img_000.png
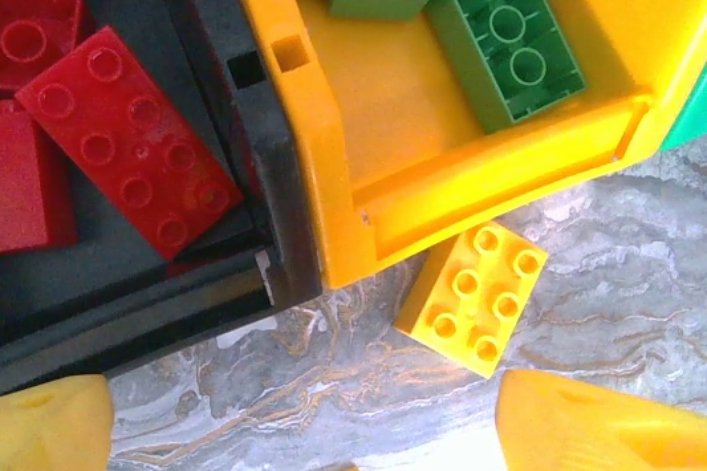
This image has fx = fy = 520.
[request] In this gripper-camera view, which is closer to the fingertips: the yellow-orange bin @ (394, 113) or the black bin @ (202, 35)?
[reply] the black bin
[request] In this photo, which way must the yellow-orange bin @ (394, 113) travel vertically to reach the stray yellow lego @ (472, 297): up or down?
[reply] down
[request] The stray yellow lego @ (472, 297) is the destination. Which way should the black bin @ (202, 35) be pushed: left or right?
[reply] right
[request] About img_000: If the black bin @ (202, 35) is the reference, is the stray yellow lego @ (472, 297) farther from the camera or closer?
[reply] farther
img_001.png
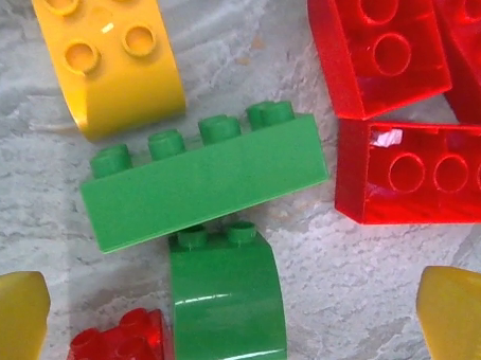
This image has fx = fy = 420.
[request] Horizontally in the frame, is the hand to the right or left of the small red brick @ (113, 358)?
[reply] right
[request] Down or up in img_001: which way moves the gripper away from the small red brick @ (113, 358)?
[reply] up
